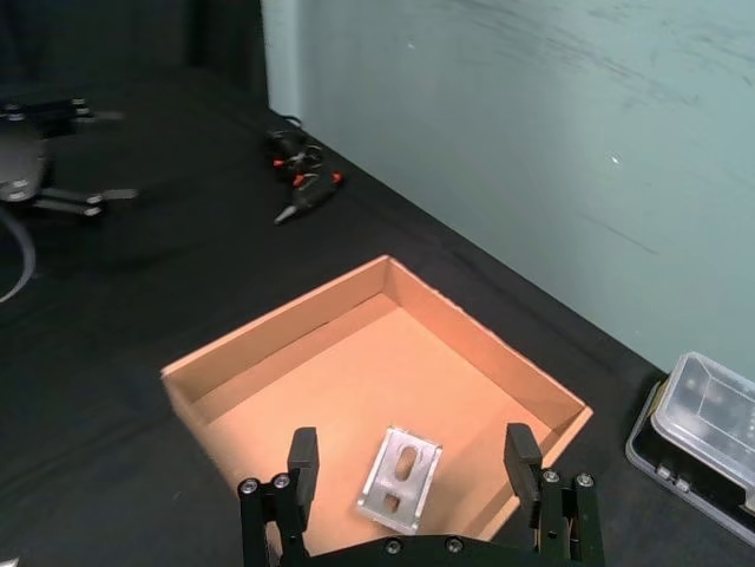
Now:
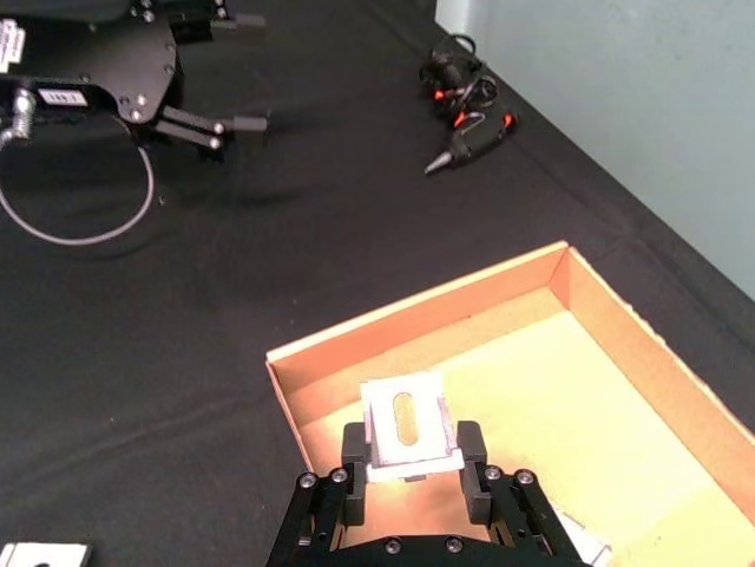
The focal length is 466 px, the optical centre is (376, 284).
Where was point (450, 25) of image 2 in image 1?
[282, 110]
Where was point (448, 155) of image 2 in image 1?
[292, 208]
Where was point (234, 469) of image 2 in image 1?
[146, 474]
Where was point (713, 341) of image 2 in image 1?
[503, 310]
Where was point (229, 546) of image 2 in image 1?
[152, 533]
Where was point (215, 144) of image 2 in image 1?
[91, 213]
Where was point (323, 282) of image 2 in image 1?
[202, 319]
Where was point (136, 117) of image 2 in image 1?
[15, 197]
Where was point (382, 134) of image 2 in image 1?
[235, 198]
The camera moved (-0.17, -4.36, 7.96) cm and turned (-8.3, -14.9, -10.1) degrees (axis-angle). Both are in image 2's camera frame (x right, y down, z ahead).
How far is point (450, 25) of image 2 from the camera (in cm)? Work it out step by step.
Match in image 1: (282, 110)
Lens distortion: small
Without the rotation = (282, 110) rotated by (8.3, 14.9, 10.1) degrees = (442, 26)
Shift in x = 442 - 450 = -8 px, too small to triangulate
Depth ~ 94.1 cm
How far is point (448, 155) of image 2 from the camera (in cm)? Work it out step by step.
Match in image 1: (292, 208)
Lens distortion: small
Without the rotation = (292, 208) rotated by (8.3, 14.9, 10.1) degrees = (434, 134)
Shift in y = 134 - 155 = -21 px
Pixels from centre = 134 - 284 = -150 px
Depth = (focal length * move down - pixels from centre * move ahead) / shift = (466 * (-4.36) - (-150) * 7.96) / (-21) = (-2031.76 - (-1194)) / (-21) = -837.76 / (-21) = 39.9 cm
